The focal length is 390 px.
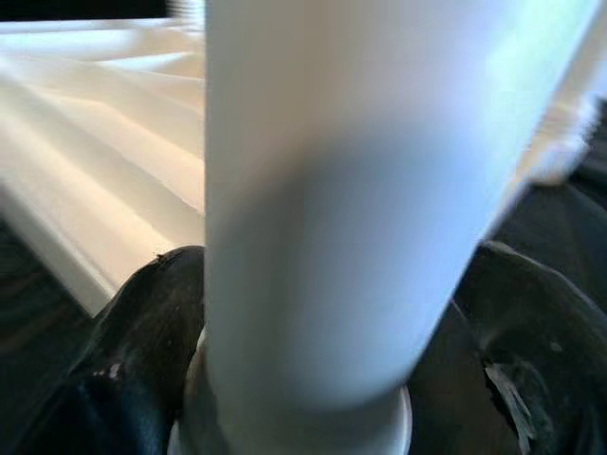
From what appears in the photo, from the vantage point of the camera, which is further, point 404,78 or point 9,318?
point 9,318

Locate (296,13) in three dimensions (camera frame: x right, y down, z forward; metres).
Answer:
(-0.001, -0.024, 0.045)

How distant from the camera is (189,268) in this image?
73 mm

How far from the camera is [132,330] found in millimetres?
60

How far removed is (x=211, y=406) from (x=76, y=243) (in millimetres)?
109

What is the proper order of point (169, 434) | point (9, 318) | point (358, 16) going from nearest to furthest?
point (358, 16), point (169, 434), point (9, 318)

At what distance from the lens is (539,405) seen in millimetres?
61

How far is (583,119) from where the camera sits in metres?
0.23

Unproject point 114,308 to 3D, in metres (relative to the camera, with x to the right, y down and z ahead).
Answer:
(-0.032, 0.014, 0.063)

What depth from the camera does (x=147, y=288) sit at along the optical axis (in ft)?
0.22

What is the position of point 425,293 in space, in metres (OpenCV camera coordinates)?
(0.018, 0.011, 0.057)

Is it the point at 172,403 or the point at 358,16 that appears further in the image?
the point at 172,403

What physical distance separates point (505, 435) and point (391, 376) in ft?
0.07

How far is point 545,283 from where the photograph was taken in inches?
2.54

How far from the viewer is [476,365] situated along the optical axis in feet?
0.22

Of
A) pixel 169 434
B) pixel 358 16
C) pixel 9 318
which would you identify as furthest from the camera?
pixel 9 318

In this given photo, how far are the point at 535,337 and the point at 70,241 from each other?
0.15 metres

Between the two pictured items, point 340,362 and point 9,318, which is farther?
point 9,318

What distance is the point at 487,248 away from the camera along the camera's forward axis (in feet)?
0.24

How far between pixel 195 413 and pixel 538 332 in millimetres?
60

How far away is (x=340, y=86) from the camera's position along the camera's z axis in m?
0.05
